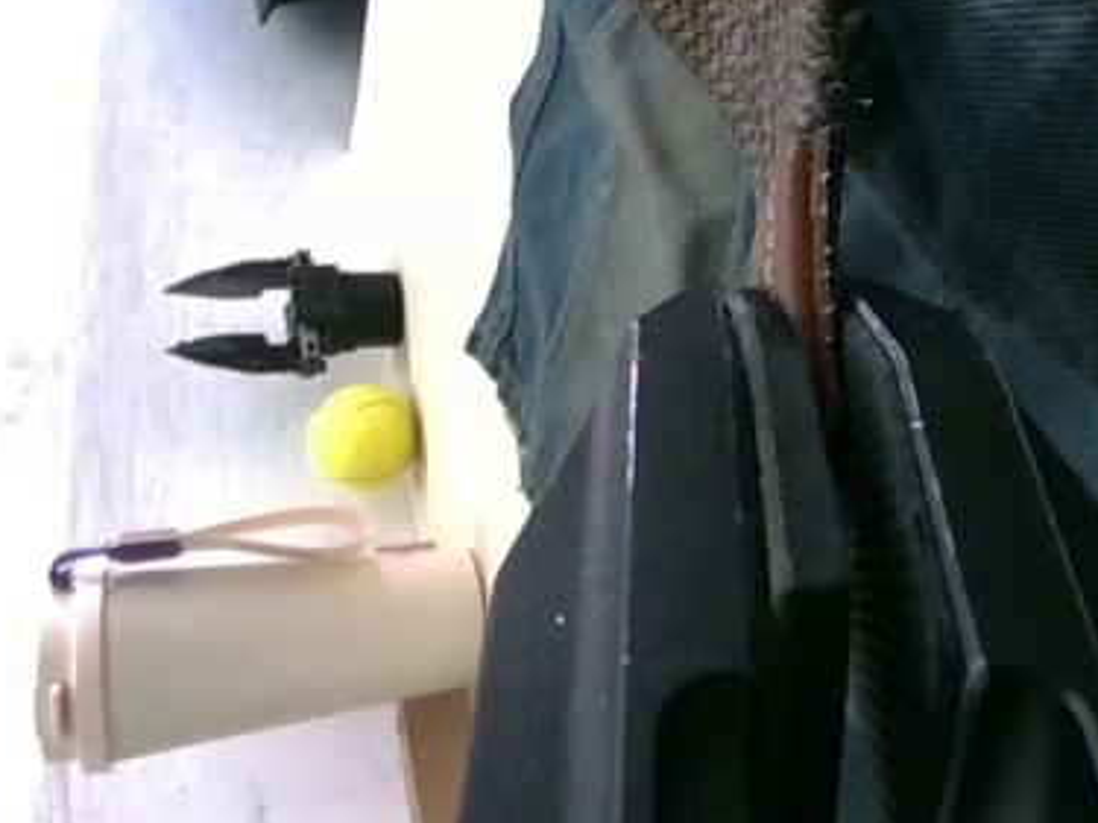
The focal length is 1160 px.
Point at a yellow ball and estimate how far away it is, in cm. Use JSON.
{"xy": [361, 434], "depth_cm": 69.3}
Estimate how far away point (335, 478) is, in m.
0.700
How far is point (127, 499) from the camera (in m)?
0.705
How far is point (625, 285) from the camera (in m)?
0.330
